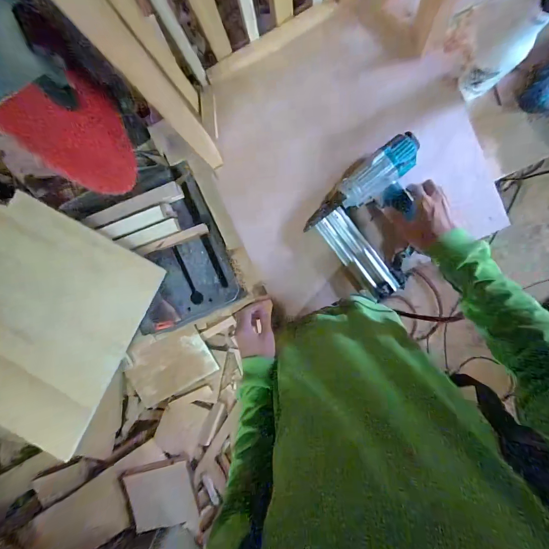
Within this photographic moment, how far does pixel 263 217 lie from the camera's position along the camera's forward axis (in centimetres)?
61.3

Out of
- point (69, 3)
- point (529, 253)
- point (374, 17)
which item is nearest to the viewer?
point (69, 3)

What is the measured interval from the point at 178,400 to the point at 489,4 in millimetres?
1554

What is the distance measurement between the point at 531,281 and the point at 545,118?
3.038 ft

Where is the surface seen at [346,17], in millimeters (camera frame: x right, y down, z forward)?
(127, -454, 517)

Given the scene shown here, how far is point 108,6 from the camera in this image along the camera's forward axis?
30.8 centimetres

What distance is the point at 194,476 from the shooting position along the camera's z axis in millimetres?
1294

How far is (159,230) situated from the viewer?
0.607 meters

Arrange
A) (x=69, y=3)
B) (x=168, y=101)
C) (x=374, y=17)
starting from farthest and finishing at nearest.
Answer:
(x=374, y=17)
(x=168, y=101)
(x=69, y=3)

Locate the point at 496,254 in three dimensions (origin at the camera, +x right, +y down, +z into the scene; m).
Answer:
(0.976, -0.087, 1.272)

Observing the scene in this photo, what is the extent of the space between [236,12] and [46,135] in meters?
0.389

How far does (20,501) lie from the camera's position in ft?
4.541

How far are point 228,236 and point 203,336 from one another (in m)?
0.813

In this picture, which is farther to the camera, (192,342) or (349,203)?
(192,342)

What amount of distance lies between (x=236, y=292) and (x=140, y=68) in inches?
16.20

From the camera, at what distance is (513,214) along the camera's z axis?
4.112 ft

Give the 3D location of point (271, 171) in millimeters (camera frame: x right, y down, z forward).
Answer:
(-7, -213, 604)

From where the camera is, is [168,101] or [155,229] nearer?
[168,101]

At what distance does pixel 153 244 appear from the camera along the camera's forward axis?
61.2 cm

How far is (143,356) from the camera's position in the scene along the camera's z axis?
133.2 centimetres

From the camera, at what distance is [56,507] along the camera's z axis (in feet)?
4.245

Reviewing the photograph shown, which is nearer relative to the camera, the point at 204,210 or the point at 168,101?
the point at 168,101

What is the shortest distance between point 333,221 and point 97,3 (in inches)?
16.78
